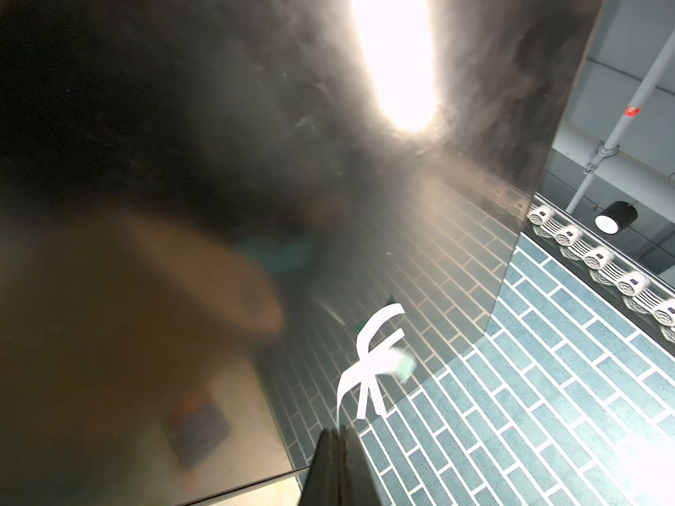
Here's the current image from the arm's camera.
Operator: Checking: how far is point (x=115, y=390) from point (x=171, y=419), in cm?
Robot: Roughly 4.3 centimeters.
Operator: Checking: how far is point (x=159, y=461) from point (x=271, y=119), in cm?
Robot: Roughly 18.1 centimeters.
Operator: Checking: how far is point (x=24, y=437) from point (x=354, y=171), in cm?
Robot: Roughly 12.8 centimeters.
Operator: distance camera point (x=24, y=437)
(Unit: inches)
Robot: Roughly 3.4 inches from the viewpoint.
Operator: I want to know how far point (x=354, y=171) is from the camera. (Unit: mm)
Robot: Its depth is about 86 millimeters.
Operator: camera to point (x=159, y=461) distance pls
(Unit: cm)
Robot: Point (x=159, y=461) sits about 15.1 centimeters away.
